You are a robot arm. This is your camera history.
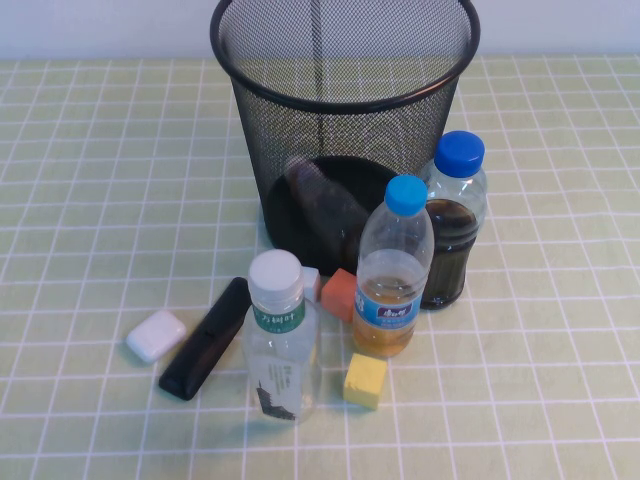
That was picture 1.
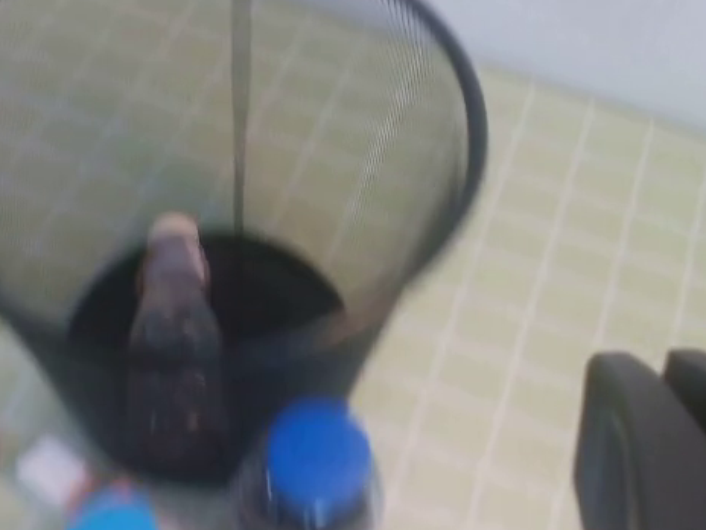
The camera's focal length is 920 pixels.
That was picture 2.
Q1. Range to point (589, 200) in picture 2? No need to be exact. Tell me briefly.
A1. Approximately 67 centimetres.

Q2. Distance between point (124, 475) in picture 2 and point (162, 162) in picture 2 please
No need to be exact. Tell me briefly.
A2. 24 centimetres or so.

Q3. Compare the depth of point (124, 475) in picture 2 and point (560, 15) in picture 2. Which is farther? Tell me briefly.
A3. Probably point (560, 15) in picture 2.

